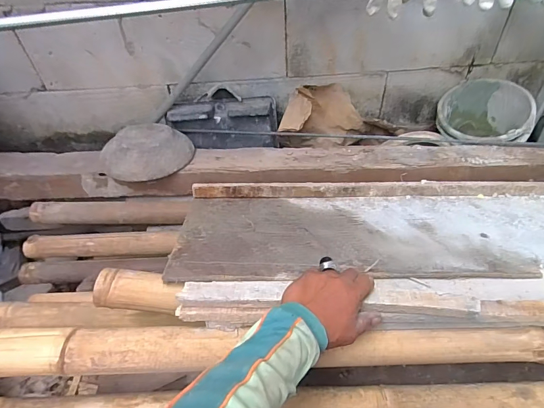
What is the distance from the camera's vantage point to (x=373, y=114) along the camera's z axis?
1144 millimetres

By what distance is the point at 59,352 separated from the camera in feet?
1.708

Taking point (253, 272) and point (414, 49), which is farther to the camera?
point (414, 49)

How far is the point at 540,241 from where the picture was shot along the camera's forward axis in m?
0.685

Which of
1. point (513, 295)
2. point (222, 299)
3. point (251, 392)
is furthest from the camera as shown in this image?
point (513, 295)

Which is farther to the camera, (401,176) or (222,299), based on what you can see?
(401,176)

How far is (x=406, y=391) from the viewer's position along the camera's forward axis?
0.547 metres

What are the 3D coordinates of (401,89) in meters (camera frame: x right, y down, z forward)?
(0.396, -0.349, 1.096)

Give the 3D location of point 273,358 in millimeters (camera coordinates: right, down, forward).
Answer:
(4, 161, 386)

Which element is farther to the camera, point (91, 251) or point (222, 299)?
point (91, 251)

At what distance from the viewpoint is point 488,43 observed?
1011 millimetres

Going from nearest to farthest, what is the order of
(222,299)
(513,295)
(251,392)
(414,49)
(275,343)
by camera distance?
(251,392), (275,343), (222,299), (513,295), (414,49)

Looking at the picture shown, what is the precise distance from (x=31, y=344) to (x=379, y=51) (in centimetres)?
97.6

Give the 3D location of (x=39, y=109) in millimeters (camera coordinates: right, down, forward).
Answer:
(-612, -251, 1068)

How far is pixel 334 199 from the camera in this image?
0.843 meters

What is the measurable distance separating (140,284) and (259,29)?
2.236 feet

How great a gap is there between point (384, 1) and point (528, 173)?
0.559m

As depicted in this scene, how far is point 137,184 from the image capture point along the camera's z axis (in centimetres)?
90.3

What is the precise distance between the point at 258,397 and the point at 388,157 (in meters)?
0.706

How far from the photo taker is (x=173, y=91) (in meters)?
1.031

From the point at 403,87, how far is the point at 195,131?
2.047ft

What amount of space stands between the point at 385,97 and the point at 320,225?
582 millimetres

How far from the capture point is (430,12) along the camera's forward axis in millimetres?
705
